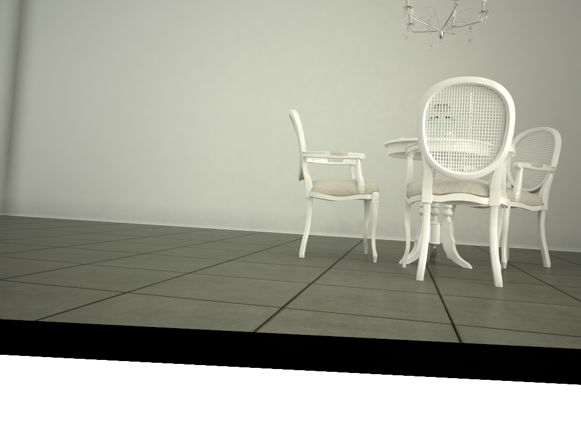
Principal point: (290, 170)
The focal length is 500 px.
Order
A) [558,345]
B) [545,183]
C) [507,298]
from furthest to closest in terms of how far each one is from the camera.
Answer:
[545,183] → [507,298] → [558,345]

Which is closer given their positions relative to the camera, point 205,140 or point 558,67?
point 558,67

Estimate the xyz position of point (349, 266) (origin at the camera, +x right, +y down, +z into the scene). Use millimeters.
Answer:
(362, 592, 3091)

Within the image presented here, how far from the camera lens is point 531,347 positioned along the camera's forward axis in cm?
181

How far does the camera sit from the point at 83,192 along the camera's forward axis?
669cm

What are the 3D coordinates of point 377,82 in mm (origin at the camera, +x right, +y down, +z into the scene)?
(1035, -1052, 5953)

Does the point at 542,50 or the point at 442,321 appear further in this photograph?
the point at 542,50

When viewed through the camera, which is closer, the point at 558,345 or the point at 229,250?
the point at 558,345

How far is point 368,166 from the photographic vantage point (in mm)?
5906

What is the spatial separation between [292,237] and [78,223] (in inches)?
102

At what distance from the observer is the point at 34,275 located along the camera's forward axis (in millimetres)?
2201

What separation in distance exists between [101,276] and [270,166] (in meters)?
3.97

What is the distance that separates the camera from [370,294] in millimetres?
2141

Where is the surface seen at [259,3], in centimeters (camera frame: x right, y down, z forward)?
(-40, -211, 635)

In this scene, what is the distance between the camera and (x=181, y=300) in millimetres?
1829

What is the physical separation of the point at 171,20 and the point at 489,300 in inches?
223

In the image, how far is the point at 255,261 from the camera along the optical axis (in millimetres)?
3081

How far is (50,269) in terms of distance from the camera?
7.80 ft

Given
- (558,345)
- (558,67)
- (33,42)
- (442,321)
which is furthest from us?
(33,42)

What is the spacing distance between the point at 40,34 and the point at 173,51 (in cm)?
206

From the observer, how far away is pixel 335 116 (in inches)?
237

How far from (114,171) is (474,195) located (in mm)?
5168

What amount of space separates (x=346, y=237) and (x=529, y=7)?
332 cm
